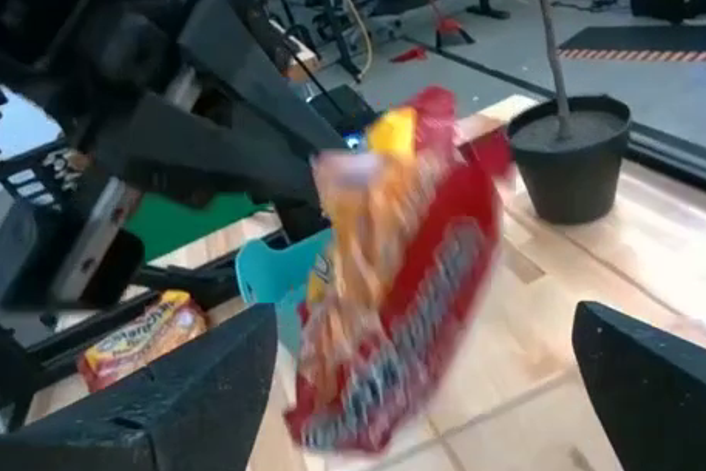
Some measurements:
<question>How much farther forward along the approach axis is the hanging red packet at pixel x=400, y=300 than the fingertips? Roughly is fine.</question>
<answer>About 2 centimetres.</answer>
